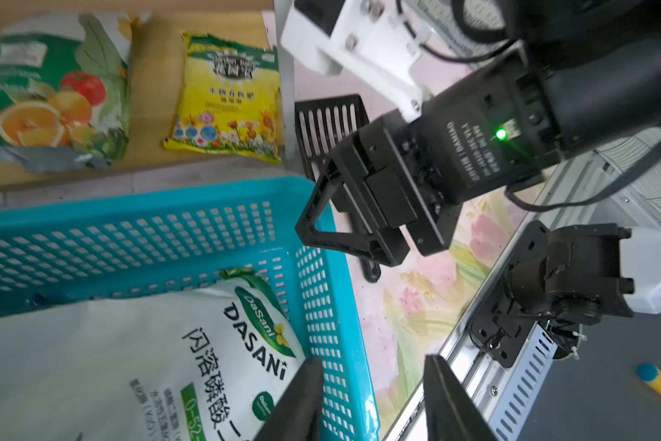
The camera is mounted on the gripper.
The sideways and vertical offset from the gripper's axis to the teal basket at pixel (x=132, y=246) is 21.3cm to the left and 5.3cm down.
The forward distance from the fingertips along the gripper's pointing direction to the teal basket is 15.1cm.
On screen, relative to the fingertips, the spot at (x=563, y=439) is lower.
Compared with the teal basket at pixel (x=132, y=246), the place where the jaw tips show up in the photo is lower.
